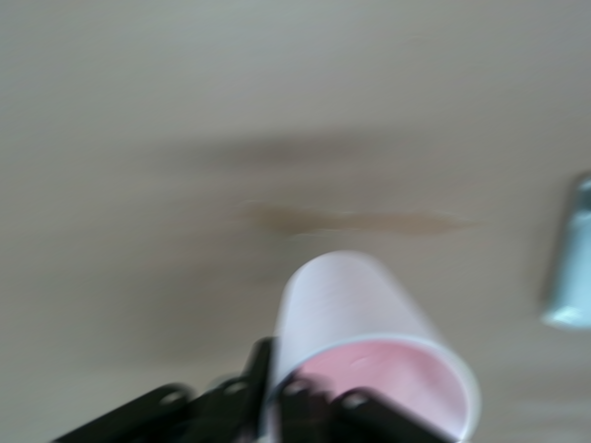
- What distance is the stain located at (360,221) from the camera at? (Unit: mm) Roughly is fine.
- ~408 mm
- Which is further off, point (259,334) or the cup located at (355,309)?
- point (259,334)
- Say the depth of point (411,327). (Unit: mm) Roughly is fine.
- ~126 mm
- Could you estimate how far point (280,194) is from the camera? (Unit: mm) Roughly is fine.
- ~388 mm
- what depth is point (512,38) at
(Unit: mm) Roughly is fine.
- ~344 mm
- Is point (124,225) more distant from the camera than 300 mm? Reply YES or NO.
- YES
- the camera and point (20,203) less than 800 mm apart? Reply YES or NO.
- YES
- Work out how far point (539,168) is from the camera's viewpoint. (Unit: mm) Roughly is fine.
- ~399 mm
